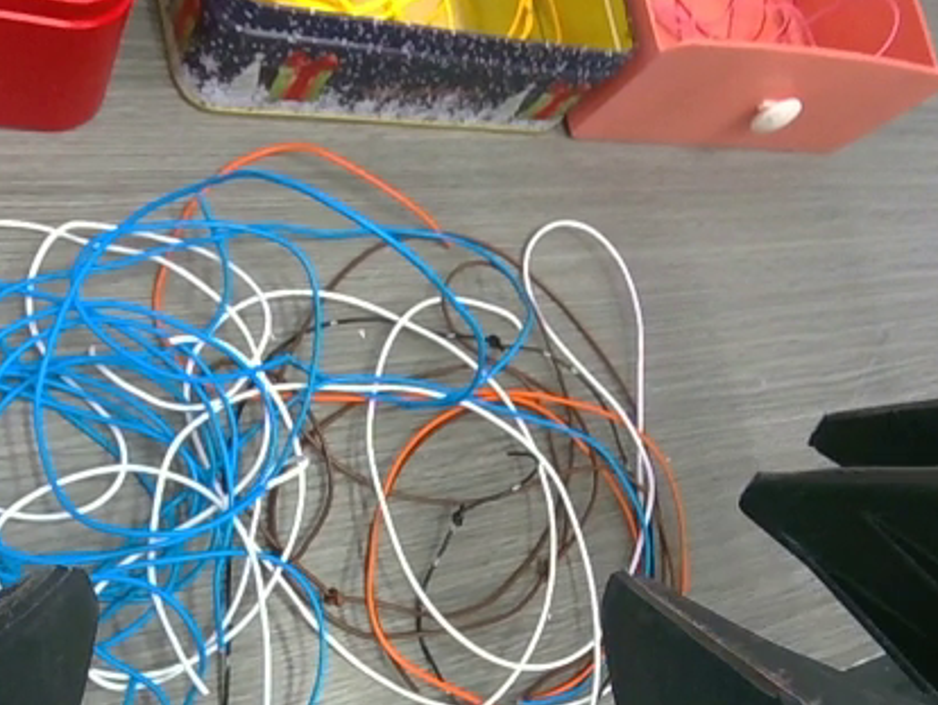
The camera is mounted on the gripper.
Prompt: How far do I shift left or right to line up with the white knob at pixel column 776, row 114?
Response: right: 18.7 centimeters

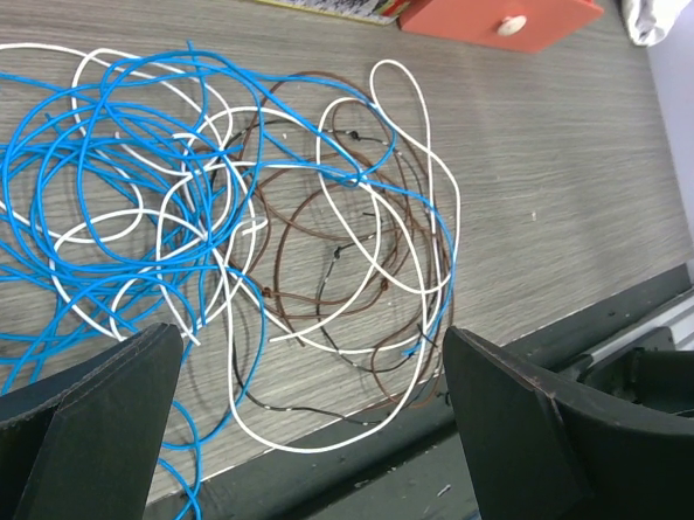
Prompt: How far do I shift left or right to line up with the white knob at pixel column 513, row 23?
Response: right: 15.7 centimeters

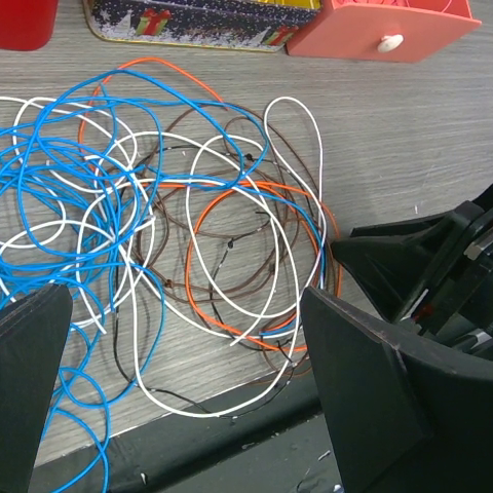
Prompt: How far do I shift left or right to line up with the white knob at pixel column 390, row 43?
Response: right: 18.2 centimeters

